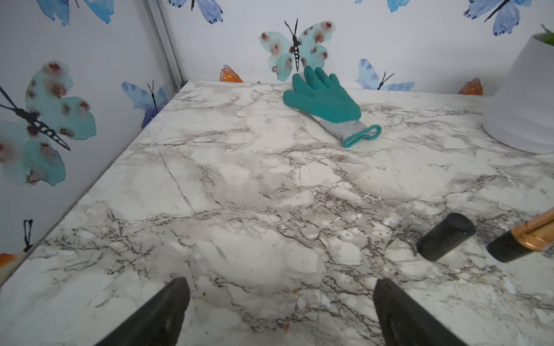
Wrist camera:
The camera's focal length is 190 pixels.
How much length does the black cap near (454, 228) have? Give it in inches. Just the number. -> 1.9
